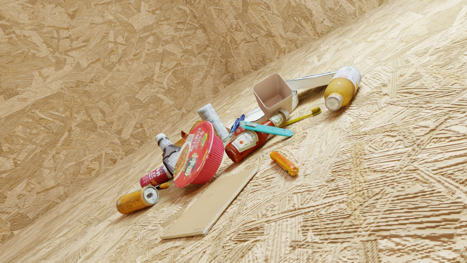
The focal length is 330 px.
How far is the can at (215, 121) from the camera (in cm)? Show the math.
Edge pixels: (203, 106), (225, 142)
Real size ≈ 15.5 cm
Apparent size = sqrt((225 - 203)^2 + (142 - 106)^2) = 42 px
Depth = focal length * real size / apparent size = 330 * 15.5 / 42 = 121.8 cm
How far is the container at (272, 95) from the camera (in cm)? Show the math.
Edge pixels: (269, 76), (291, 112)
Real size ≈ 12.3 cm
Apparent size = sqrt((291 - 269)^2 + (112 - 76)^2) = 42 px
Depth = focal length * real size / apparent size = 330 * 12.3 / 42 = 96.6 cm
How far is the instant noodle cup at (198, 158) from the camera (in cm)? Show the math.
Edge pixels: (204, 121), (182, 187)
Real size ≈ 18.9 cm
Apparent size = sqrt((204 - 182)^2 + (187 - 121)^2) = 70 px
Depth = focal length * real size / apparent size = 330 * 18.9 / 70 = 89.1 cm
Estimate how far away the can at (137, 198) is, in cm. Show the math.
Edge pixels: (116, 207), (158, 192)
Real size ≈ 13.7 cm
Apparent size = sqrt((158 - 116)^2 + (207 - 192)^2) = 45 px
Depth = focal length * real size / apparent size = 330 * 13.7 / 45 = 100.5 cm
